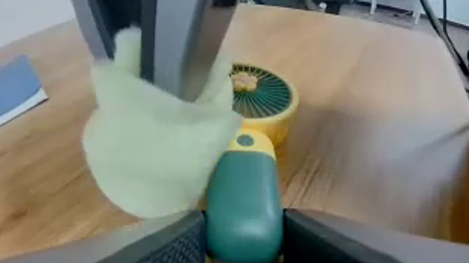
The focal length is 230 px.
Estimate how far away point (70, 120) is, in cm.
20.2
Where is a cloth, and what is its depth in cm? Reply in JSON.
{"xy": [152, 148], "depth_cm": 8.4}
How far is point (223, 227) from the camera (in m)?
0.084
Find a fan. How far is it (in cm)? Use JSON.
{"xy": [266, 99], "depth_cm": 13.7}
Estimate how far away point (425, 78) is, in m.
0.259
